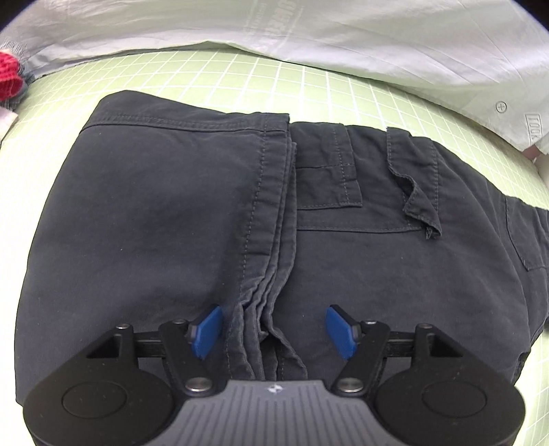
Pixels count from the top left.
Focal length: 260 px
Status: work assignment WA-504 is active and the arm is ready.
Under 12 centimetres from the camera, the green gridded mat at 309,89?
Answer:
No
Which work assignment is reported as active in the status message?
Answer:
The active work assignment is WA-504.
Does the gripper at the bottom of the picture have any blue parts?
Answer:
Yes, it does.
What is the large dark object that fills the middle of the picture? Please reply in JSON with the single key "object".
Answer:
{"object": "dark grey shorts or trousers"}
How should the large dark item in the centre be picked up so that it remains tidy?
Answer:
Support it from beneath, keeping the folds together.
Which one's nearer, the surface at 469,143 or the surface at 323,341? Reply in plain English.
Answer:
The surface at 323,341, I think.
